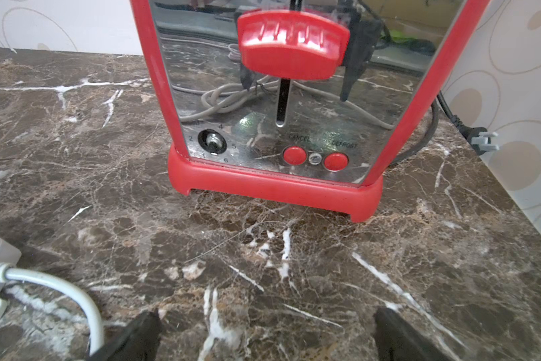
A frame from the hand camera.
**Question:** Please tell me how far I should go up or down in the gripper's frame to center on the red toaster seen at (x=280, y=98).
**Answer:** up: 0.076 m

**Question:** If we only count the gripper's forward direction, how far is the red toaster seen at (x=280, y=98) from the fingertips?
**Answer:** 0.069 m

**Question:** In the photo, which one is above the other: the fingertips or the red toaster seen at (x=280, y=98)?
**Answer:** the red toaster seen at (x=280, y=98)

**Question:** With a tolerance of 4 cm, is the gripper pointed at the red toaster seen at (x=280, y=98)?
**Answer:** nope

